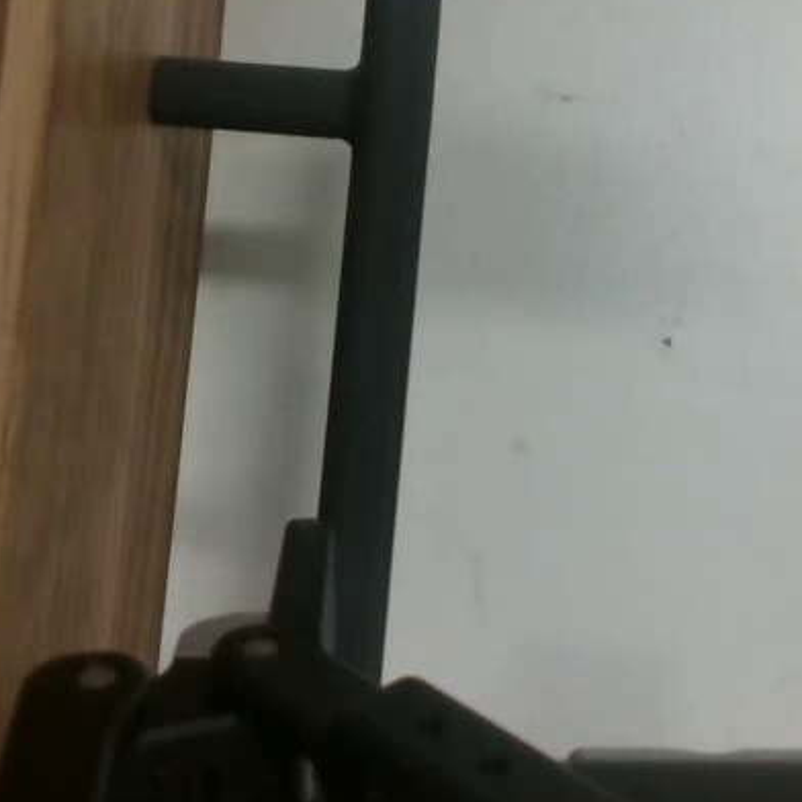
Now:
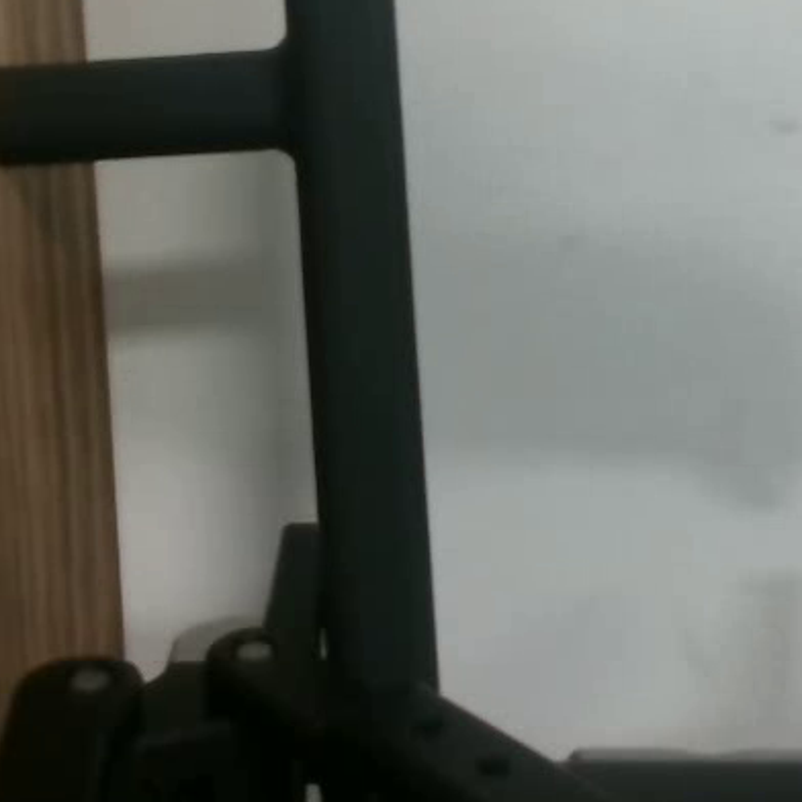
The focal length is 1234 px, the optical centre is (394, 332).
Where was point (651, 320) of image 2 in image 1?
out of view
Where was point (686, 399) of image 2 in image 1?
out of view
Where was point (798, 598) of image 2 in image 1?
out of view
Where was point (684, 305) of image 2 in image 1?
out of view
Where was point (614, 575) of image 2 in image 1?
out of view
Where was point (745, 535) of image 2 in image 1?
out of view
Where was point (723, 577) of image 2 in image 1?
out of view
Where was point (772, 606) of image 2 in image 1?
out of view
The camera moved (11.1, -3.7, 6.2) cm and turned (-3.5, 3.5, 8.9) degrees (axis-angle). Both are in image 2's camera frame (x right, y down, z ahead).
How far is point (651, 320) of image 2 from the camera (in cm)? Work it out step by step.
Match in image 1: out of view, so can't triangulate
Depth by eye ≈ 23.7 cm
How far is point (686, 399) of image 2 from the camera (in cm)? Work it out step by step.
Match in image 1: out of view, so can't triangulate
Depth by eye ≈ 23.6 cm
